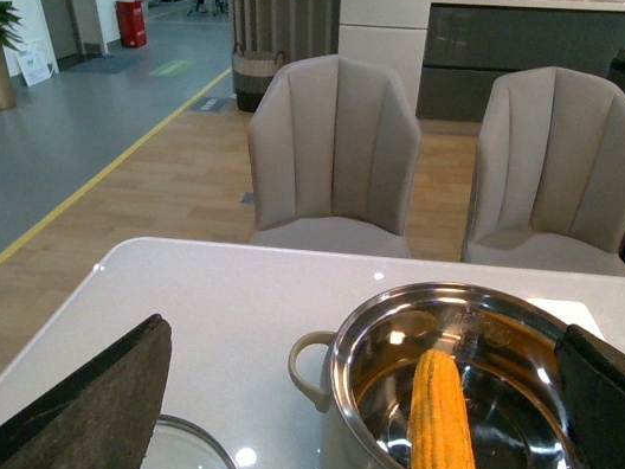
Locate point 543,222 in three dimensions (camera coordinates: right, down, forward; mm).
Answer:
(698, -37, 1410)

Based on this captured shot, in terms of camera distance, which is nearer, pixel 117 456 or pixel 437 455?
pixel 117 456

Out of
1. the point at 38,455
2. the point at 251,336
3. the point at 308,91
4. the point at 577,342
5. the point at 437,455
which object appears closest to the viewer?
the point at 38,455

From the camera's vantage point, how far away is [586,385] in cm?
8.9

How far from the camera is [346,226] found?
141.9 cm

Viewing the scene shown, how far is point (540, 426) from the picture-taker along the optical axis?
419mm

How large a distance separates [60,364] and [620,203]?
1373mm

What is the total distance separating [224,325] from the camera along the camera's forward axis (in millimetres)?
638

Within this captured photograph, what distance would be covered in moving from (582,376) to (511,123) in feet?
4.309

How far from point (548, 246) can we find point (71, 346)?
124.9 cm

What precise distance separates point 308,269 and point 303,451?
0.320 m

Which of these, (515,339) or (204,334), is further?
(204,334)

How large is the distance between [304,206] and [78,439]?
4.597 ft

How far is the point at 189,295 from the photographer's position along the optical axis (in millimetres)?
690

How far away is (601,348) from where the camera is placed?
0.088 metres

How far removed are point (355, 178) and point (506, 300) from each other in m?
0.975

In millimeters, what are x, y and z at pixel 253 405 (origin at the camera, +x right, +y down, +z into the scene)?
(-65, 189, 520)

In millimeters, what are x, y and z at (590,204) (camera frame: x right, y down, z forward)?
(796, -86, 1336)

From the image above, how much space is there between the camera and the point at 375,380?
0.451 metres

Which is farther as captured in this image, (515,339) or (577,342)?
(515,339)

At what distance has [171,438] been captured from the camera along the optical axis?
1.573 feet

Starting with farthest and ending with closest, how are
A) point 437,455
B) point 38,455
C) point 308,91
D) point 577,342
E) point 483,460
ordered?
point 308,91
point 483,460
point 437,455
point 577,342
point 38,455

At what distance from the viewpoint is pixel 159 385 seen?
0.094m
